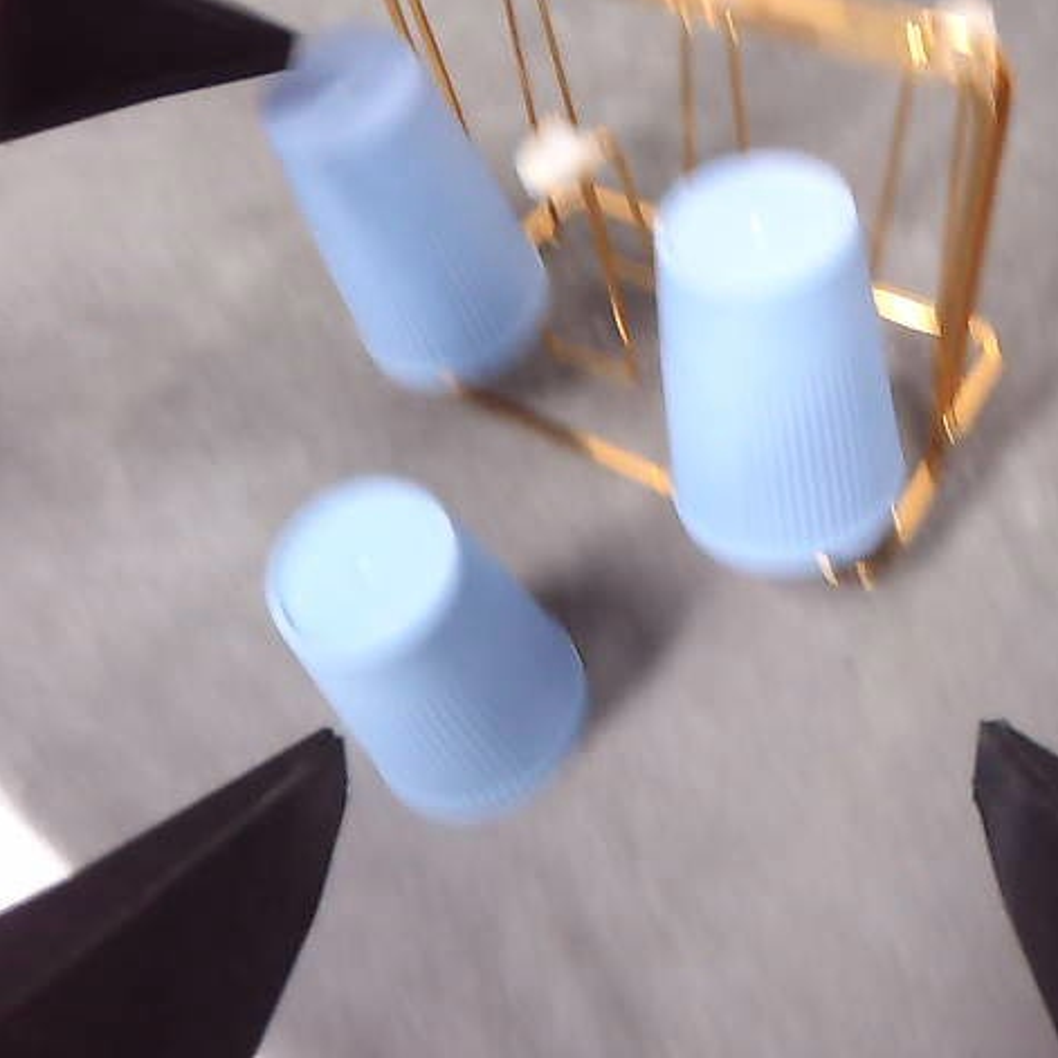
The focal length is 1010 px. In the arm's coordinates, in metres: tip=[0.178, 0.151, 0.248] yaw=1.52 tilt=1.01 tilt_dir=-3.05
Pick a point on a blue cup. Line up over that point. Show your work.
Blue cup: at (434, 266)
Going straight down, the gripper lands at: (813, 1050)
Offset right in the picture ~ -0.106 m
Offset up in the picture ~ 0.232 m
Picture right, in the arm's axes = (cos(yaw), sin(yaw)) = (cos(1.52), sin(1.52)) = (0.051, 0.999)
Picture up, in the arm's axes = (-sin(yaw), cos(yaw)) = (-0.999, 0.051)
Move = offset right * picture right + offset up * picture up = -0.106 * (0.051, 0.999) + 0.232 * (-0.999, 0.051) = (-0.237, -0.094) m
Target = tip + move = (0.178, 0.151) + (-0.237, -0.094) = (-0.059, 0.057) m
Distance to move = sqrt((-0.237)**2 + (-0.094)**2) = 0.255 m
Lined up before the move (within 0.02 m)? 0.255 >= 0.02, so no
